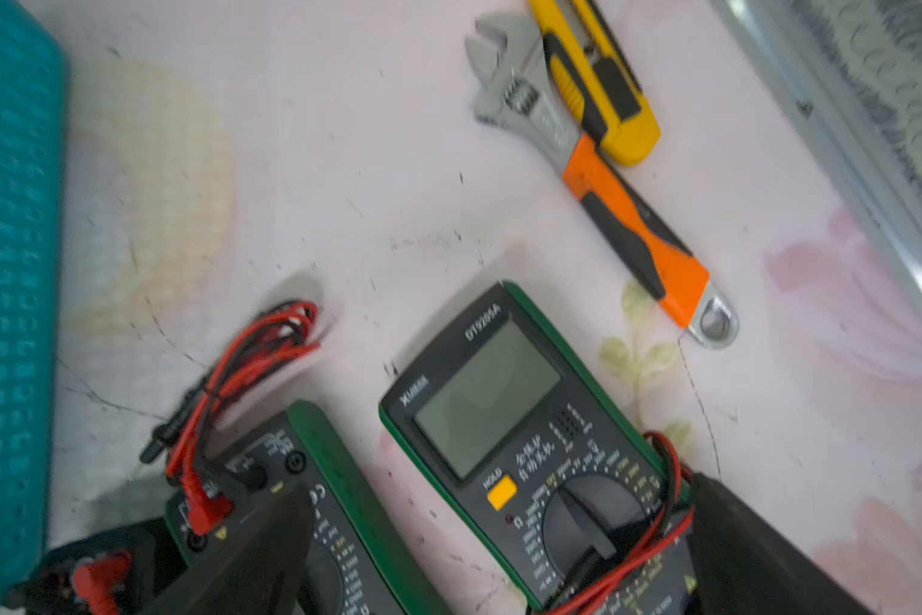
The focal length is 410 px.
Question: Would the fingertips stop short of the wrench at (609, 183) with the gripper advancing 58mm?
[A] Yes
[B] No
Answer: A

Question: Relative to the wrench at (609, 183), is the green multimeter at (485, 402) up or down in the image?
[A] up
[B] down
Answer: B

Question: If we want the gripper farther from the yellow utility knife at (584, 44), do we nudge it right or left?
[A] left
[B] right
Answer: A

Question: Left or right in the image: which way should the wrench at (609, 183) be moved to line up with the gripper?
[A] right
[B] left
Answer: B

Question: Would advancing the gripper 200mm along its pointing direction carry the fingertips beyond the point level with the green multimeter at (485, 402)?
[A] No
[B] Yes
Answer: B

